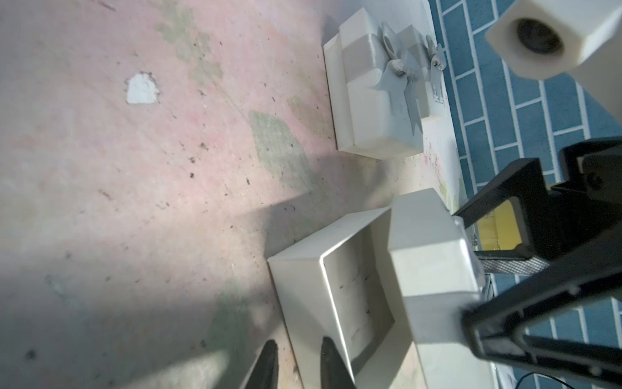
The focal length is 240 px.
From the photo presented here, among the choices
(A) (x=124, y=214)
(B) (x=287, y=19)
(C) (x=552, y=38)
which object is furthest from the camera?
(B) (x=287, y=19)

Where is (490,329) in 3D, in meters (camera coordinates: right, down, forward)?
(0.058, 0.041, 0.079)

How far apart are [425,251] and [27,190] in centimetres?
11.1

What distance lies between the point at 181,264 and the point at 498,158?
1.978 ft

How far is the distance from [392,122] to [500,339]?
0.364ft

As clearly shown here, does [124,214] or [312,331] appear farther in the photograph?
[312,331]

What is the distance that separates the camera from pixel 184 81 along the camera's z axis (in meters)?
0.090

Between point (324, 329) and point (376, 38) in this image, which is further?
point (376, 38)

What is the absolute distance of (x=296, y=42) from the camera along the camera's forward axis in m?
0.146

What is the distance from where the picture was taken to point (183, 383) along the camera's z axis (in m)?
0.072

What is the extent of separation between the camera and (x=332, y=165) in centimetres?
15.4

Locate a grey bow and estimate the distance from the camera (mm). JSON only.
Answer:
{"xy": [397, 66], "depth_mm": 157}

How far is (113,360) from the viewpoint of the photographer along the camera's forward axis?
61mm

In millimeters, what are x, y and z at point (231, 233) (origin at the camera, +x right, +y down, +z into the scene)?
(-32, 15, 93)

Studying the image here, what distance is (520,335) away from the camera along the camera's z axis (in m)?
0.077

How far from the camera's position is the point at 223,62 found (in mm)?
105

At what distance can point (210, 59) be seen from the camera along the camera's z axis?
10.0 cm

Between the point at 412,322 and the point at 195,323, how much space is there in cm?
7.7
